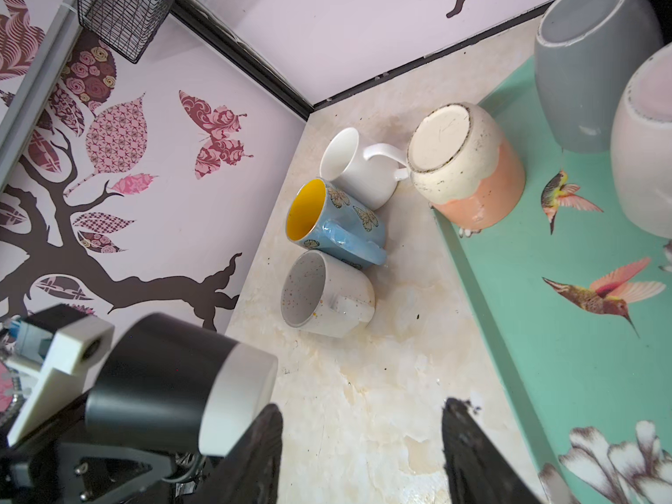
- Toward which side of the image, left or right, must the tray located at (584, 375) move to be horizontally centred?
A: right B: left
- B: left
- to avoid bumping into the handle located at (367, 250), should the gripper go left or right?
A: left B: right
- A: left
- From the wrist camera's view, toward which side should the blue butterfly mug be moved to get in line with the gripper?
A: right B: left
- A: right
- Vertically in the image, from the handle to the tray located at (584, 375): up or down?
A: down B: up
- A: down
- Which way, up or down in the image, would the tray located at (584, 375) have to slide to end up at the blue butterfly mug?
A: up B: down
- A: up
